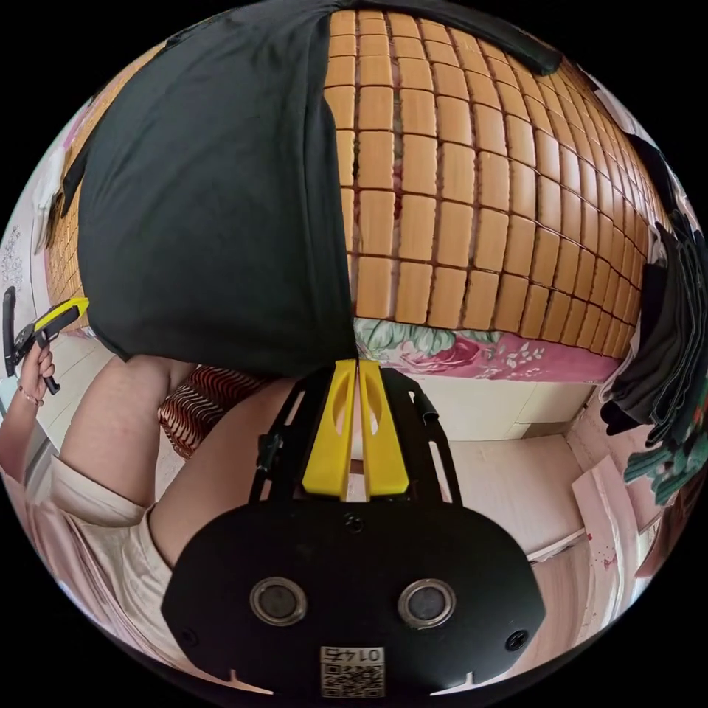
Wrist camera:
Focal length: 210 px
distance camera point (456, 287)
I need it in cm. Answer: 10.6
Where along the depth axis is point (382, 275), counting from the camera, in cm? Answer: 10.8
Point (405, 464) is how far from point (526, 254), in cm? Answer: 13.1
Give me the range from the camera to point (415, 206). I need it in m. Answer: 0.087
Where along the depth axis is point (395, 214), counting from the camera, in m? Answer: 0.091
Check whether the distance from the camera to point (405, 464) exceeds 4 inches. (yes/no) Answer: No
